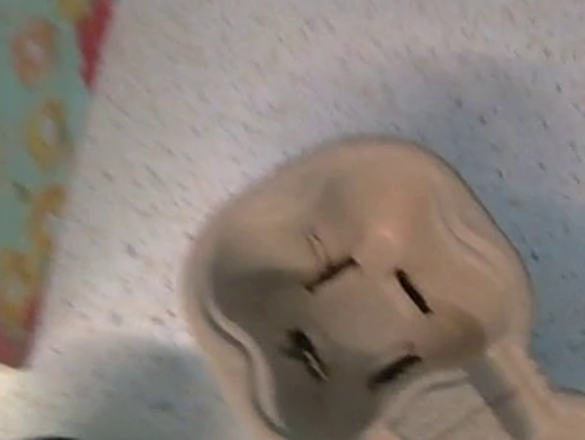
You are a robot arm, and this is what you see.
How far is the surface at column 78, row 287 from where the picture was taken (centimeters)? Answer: 36.6 centimeters from the camera.
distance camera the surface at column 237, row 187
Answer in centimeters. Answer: Roughly 37.4 centimeters from the viewpoint.
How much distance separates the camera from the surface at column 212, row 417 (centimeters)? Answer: The depth is 34.0 centimeters.
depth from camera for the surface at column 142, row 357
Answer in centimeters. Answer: 35.2 centimeters from the camera.
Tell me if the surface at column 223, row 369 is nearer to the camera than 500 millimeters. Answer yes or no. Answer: yes
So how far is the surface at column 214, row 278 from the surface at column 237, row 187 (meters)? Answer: Close to 0.112 meters.
